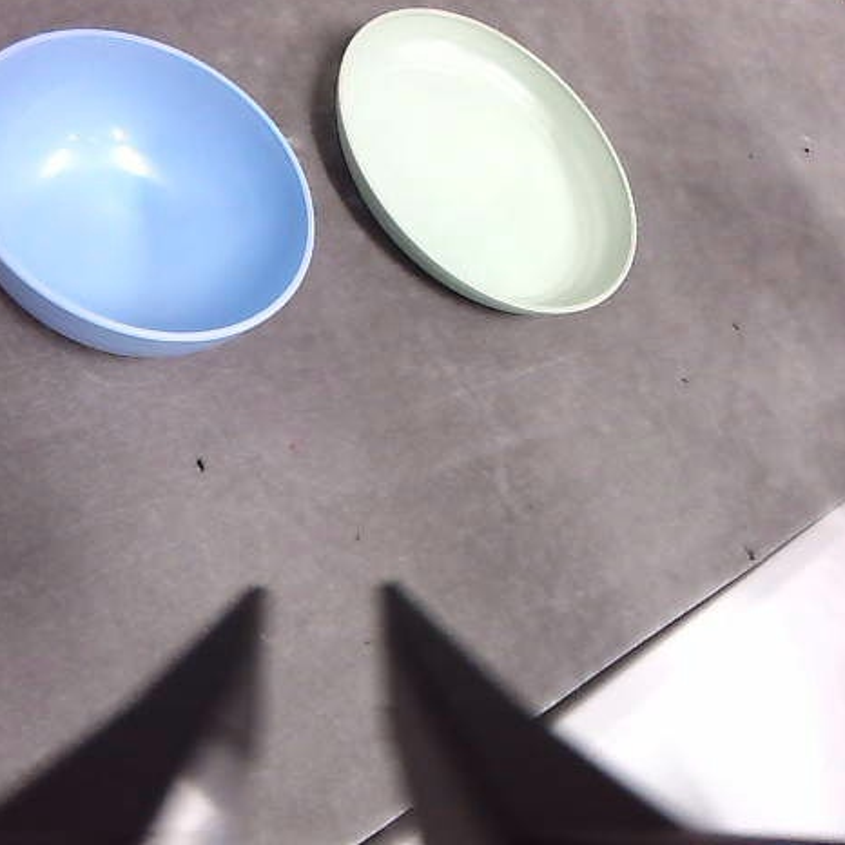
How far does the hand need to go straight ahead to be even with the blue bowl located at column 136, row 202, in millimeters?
261
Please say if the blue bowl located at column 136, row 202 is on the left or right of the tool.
left
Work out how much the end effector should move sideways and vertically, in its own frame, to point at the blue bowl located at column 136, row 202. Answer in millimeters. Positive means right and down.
[-83, -31]
